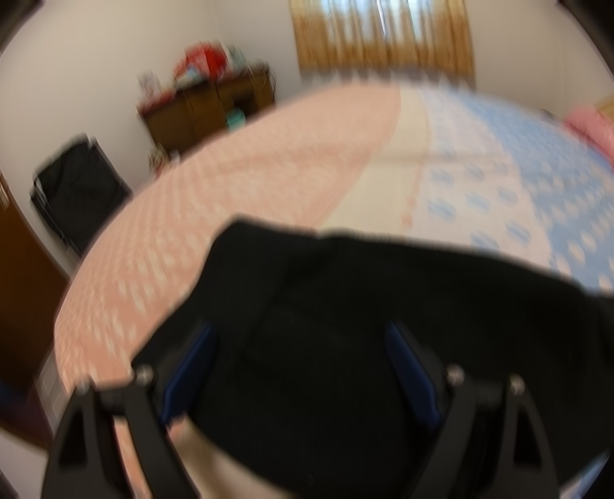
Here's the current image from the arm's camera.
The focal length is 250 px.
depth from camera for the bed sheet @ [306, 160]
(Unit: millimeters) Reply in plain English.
Somewhere near 298 millimetres.

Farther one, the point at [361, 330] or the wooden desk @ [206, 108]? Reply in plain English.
The wooden desk @ [206, 108] is deeper.

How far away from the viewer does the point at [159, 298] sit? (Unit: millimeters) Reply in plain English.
It's about 150 millimetres away.

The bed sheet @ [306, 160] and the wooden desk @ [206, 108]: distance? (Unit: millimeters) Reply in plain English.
It comes to 1582 millimetres.

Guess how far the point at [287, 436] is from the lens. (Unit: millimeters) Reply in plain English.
78 millimetres from the camera.

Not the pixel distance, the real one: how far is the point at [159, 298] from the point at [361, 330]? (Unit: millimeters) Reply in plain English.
About 138 millimetres, straight-line.

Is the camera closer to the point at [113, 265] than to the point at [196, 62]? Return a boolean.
true

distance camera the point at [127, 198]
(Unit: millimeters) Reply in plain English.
I'd estimate 1236 millimetres.

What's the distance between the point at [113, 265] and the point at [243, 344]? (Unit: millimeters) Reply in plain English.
Roughly 194 millimetres in a straight line.

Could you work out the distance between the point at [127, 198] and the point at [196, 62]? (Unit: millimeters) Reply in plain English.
Estimated: 1368 millimetres.

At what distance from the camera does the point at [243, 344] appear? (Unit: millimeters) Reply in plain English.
That's 107 millimetres.

